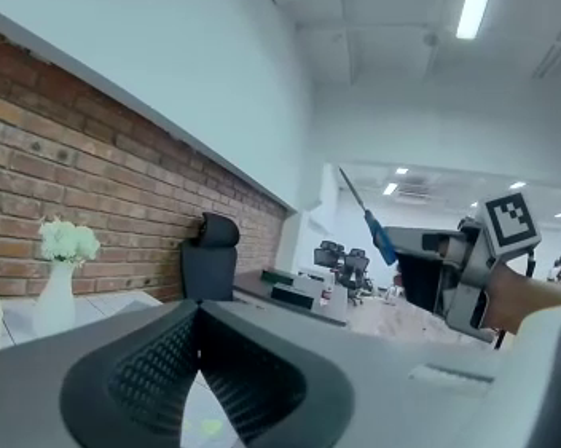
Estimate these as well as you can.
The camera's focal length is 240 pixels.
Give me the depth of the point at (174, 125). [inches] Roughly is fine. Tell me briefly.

Around 29 inches.

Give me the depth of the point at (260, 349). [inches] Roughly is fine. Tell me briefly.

Around 3 inches.

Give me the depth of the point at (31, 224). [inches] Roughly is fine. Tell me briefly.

Around 16 inches.

